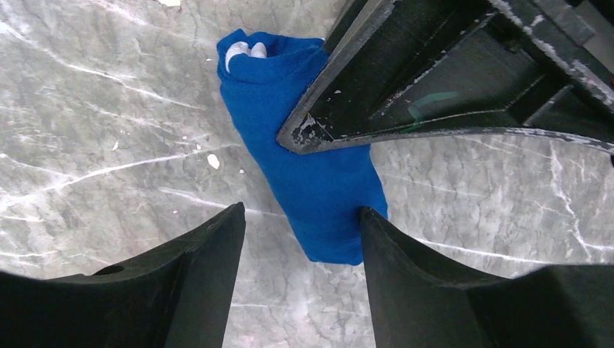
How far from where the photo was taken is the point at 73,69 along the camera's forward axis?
0.455 feet

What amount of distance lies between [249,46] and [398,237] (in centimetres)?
8.9

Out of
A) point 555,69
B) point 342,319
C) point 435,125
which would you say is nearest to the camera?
point 555,69

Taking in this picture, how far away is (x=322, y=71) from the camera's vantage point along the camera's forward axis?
0.104 m

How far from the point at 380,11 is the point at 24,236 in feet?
0.671

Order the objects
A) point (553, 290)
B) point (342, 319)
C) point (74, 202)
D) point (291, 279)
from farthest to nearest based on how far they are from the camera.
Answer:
1. point (342, 319)
2. point (291, 279)
3. point (74, 202)
4. point (553, 290)

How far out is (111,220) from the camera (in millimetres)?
174

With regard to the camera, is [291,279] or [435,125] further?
[291,279]

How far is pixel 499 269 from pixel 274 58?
0.238 m

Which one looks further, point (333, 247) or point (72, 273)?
point (72, 273)

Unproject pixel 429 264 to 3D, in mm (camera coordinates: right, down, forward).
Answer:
(30, 22, 78)

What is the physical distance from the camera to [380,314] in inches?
3.96

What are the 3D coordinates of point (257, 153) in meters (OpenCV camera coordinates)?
(-0.020, -0.008, 0.131)

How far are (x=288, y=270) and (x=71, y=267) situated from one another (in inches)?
4.93

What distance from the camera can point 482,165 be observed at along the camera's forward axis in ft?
0.641

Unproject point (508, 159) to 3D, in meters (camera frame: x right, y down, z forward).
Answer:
(0.126, -0.009, 0.197)

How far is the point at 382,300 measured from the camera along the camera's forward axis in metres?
0.097

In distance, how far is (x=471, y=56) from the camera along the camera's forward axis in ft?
0.321

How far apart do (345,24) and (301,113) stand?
43mm

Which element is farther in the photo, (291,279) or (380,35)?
(291,279)

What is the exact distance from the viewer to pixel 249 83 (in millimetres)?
113

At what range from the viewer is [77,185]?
0.162m

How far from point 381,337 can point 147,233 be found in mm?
140
